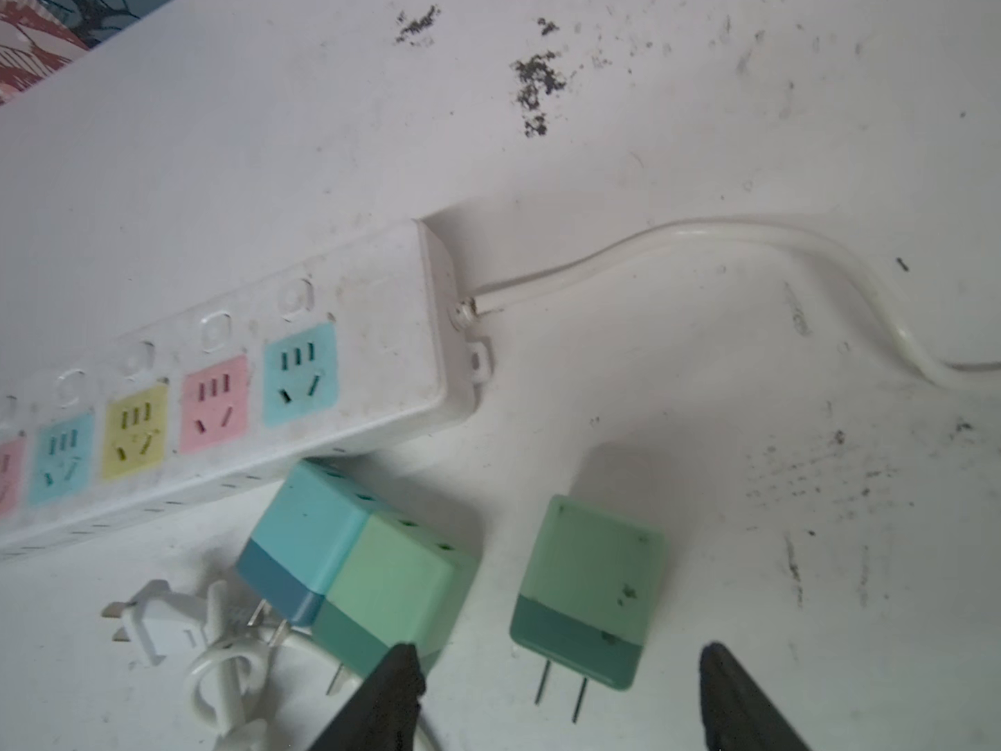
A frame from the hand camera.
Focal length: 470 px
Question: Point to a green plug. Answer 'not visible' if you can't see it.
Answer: 585,596

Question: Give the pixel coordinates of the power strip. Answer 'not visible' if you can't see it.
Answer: 392,307

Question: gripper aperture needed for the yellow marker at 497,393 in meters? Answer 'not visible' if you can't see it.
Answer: not visible

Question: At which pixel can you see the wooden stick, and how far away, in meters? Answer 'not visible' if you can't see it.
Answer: not visible

